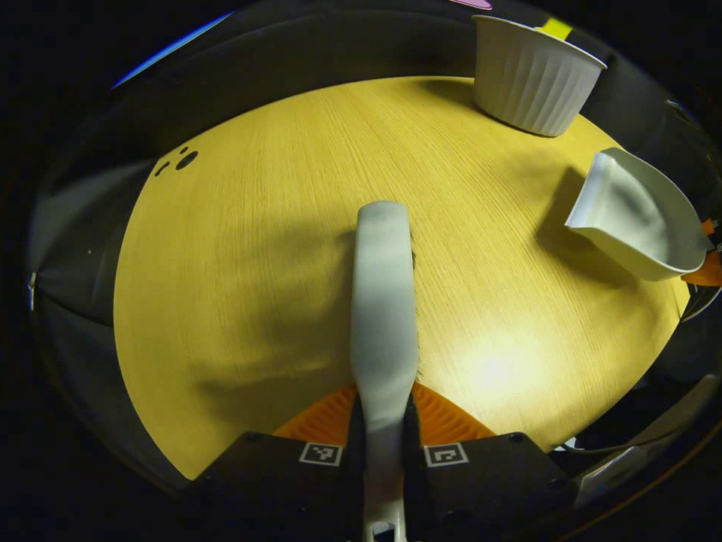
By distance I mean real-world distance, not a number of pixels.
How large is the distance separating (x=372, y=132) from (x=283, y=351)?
1.015ft

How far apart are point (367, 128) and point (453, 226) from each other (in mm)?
208

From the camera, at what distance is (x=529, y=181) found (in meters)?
0.21

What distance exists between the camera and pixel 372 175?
23.9 centimetres

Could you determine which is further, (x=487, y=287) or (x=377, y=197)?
(x=377, y=197)

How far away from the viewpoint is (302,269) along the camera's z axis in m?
0.21

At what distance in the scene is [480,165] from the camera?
0.23 metres

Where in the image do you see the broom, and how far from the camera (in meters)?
(383, 300), 0.125 meters

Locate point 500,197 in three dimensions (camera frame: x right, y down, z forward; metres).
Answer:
(0.141, -0.087, 0.206)

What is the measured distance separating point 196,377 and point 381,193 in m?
0.29

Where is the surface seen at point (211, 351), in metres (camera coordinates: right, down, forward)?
(-0.148, 0.087, 0.191)

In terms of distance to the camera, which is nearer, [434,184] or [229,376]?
[229,376]

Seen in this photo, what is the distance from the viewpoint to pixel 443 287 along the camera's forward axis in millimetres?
182

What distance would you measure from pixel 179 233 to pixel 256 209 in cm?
13.2

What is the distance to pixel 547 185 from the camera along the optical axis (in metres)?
0.20

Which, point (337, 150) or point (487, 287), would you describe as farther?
point (337, 150)

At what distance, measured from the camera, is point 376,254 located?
0.14 m

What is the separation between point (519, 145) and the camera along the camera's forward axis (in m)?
0.23
